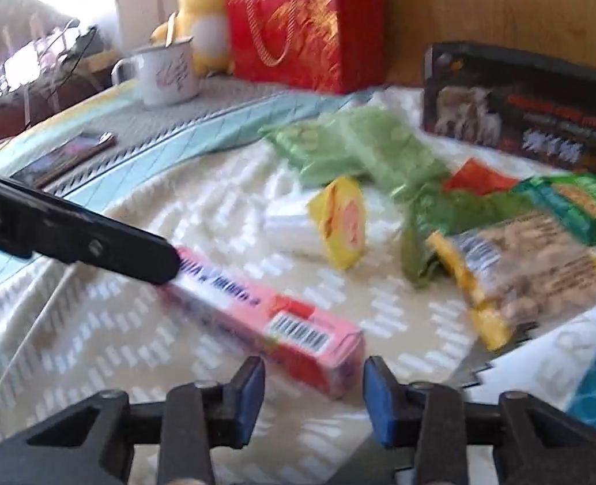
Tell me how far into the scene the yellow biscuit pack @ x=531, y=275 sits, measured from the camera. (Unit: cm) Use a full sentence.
The camera is separated from the yellow biscuit pack @ x=531, y=275 by 17.0 cm.

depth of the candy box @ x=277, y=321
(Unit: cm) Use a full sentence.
From the viewpoint of this photo, the candy box @ x=277, y=321 is 16.4 cm away.

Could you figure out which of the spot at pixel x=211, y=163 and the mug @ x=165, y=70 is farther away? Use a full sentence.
Out of the spot at pixel x=211, y=163 and the mug @ x=165, y=70, the one further from the camera is the mug @ x=165, y=70.

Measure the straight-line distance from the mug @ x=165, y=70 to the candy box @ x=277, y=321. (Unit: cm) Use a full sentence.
The distance separating the mug @ x=165, y=70 and the candy box @ x=277, y=321 is roughly 46.1 cm.

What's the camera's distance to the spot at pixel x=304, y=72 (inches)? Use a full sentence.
Relative to the camera, the spot at pixel x=304, y=72 sits at a depth of 20.6 in.

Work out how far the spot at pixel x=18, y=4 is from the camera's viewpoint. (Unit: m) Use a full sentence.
The z-distance from the camera to the spot at pixel x=18, y=4 is 0.649 m.

